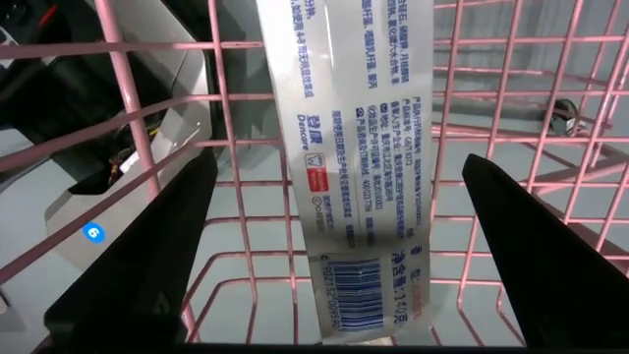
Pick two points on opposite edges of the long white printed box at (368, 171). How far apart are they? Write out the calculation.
Real size ≈ 4.0 cm
Edge pixels: (291, 171), (429, 171)
Size in pixels = 429 − 291 = 138 px
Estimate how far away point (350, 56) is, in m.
0.08
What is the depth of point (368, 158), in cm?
8.8
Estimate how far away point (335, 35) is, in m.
0.08
